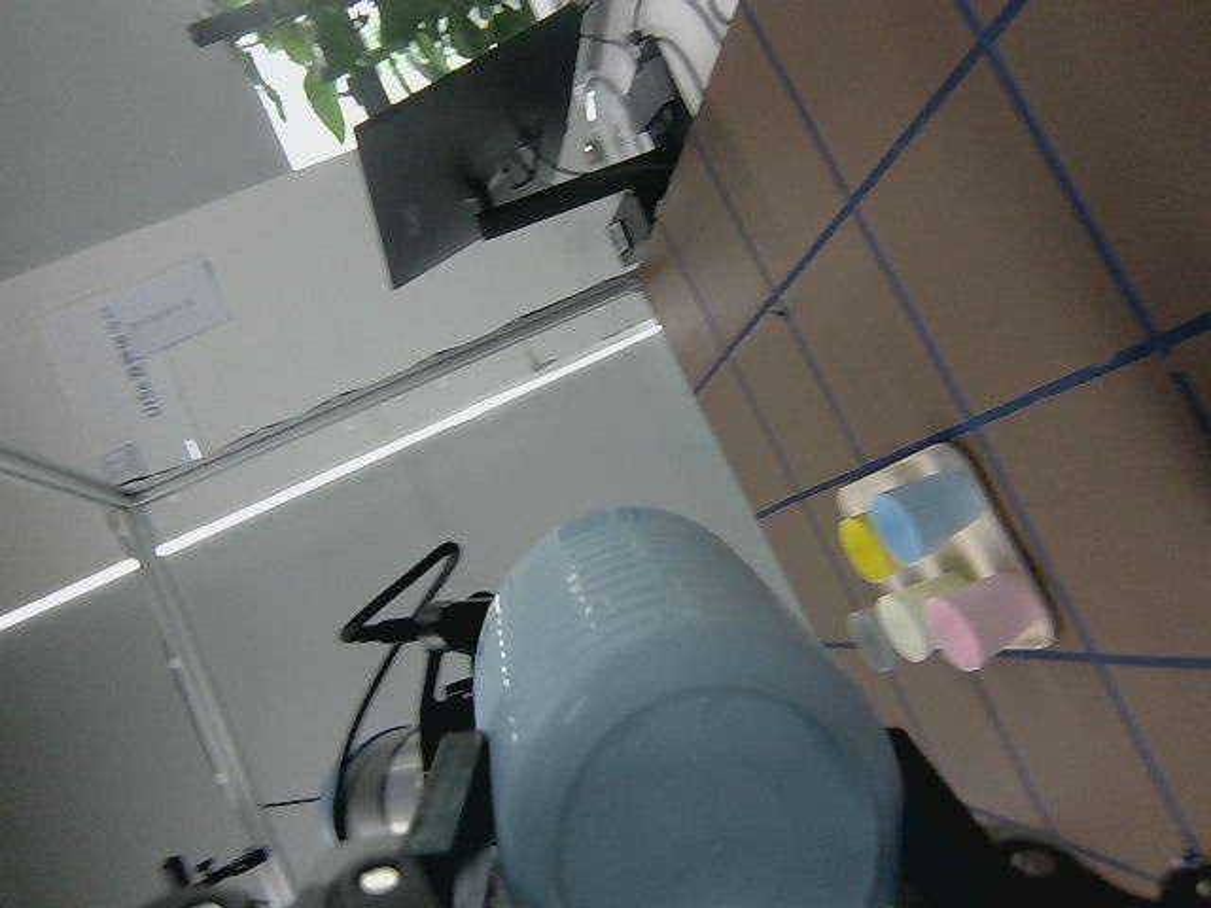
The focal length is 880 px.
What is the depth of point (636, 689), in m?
0.13
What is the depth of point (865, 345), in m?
0.93
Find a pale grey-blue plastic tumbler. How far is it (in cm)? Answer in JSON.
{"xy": [691, 761], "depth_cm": 13.3}
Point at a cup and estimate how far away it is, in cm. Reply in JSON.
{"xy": [918, 515], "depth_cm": 82.7}
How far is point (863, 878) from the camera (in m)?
0.14
